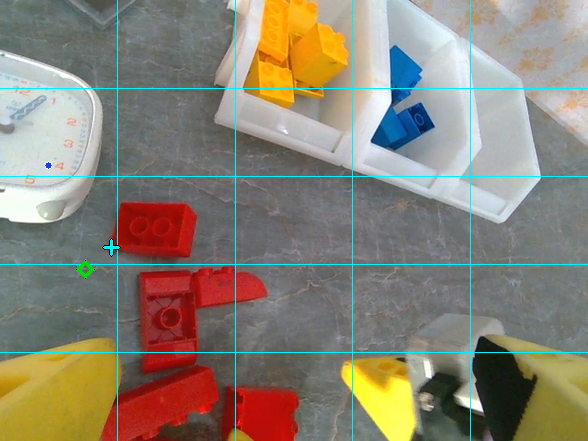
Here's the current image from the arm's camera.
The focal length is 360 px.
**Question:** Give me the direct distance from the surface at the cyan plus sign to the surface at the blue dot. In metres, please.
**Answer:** ~0.064 m

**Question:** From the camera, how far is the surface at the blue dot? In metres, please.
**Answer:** ~0.201 m

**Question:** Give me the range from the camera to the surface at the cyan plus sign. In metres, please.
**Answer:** ~0.238 m

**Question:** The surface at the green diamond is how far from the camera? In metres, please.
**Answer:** ~0.228 m

